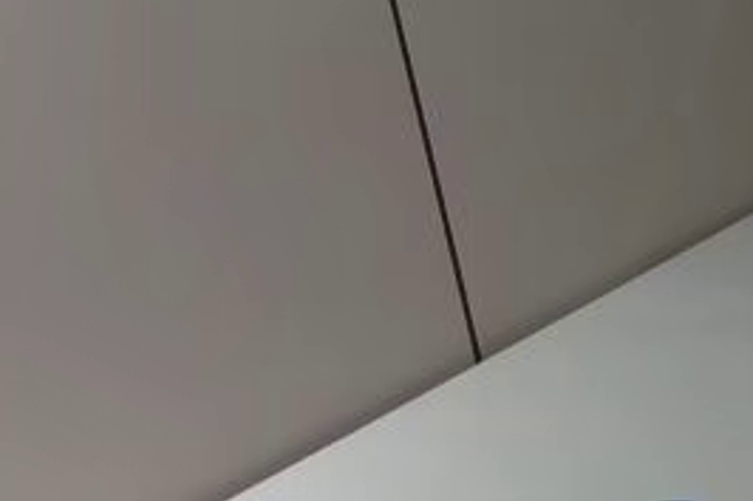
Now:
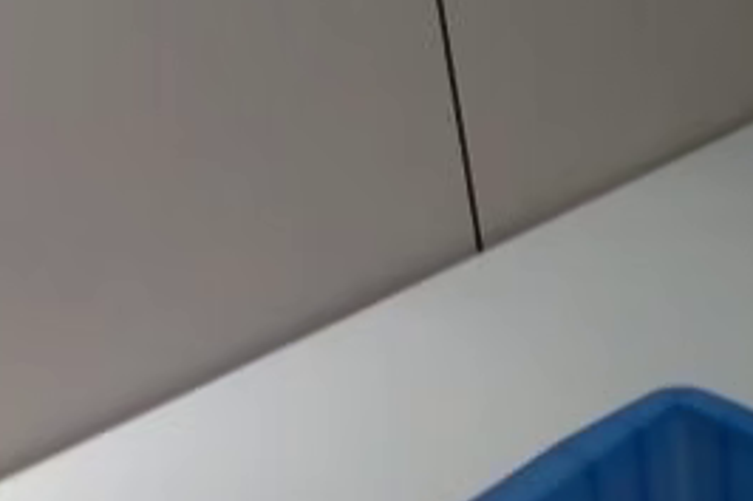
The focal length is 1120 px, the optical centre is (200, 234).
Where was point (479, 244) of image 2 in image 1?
[477, 353]
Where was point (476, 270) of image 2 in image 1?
[474, 381]
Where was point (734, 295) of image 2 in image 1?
[731, 398]
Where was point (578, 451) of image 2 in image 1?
out of view
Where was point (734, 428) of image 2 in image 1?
out of view
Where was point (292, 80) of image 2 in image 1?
[280, 204]
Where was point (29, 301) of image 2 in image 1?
[28, 435]
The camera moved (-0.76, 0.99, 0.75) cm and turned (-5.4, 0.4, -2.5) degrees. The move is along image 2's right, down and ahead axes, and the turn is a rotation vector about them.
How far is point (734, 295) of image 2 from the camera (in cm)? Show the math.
Match in image 1: (731, 398)
Lens distortion: small
Corrected for the turn = (731, 398) rotated by (5.4, -0.4, 2.5) degrees = (711, 313)
Disparity in x = 711 - 734 = -23 px
Pixels from centre = 711 - 200 = 511 px
Depth = (focal length · move right - pixels from centre · move ahead) / disparity = (1120 · (-0.76) - 511 · 0.75) / (-23) = (-851.2 - 383.25) / (-23) = -1234.45 / (-23) = 53.7 cm
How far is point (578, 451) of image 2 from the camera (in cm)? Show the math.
Match in image 1: out of view, so can't triangulate
Estimated depth ≈ 35.0 cm
